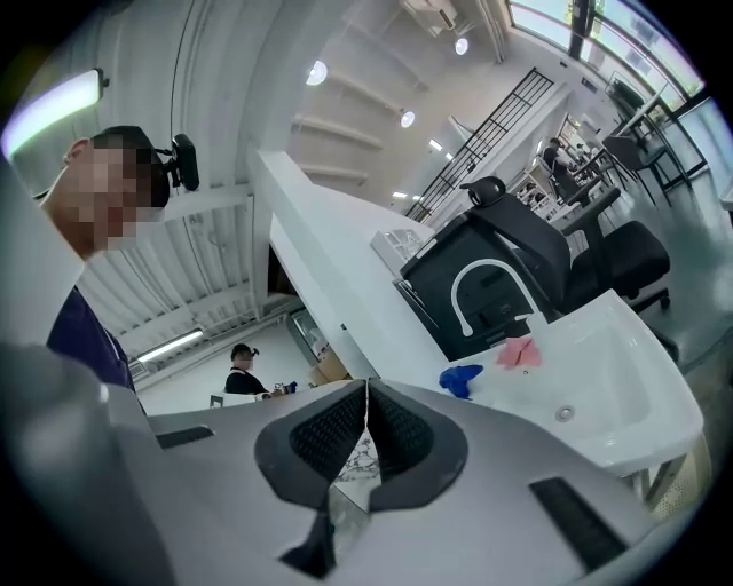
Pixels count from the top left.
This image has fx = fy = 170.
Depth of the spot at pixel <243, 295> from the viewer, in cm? It's about 244.1 centimetres away.
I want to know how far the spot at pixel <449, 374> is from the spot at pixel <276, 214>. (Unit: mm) Around 1254 millimetres, point to point.
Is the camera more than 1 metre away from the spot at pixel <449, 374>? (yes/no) no
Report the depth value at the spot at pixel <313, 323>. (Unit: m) 2.438 metres from the camera.
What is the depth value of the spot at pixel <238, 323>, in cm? Maybe 313.5 centimetres.
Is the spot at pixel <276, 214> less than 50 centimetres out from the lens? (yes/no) no
